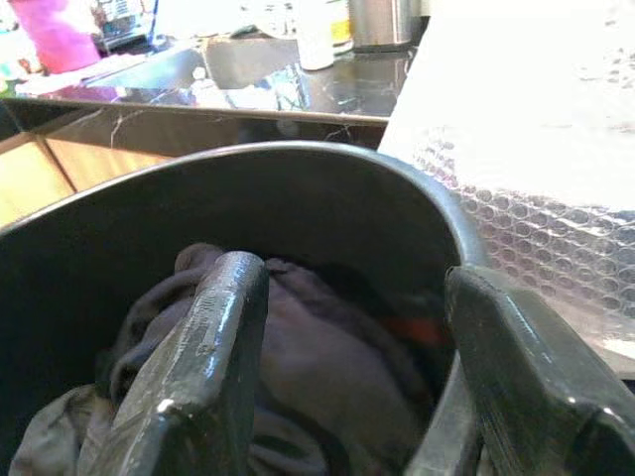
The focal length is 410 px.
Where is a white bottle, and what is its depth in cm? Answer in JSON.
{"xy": [316, 30], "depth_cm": 67.1}
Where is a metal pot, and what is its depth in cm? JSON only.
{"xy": [382, 20], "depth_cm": 68.7}
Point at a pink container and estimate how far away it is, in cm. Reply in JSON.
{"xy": [56, 30], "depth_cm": 107.7}
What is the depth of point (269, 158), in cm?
26.1
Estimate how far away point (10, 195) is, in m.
1.047
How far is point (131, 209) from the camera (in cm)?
28.7
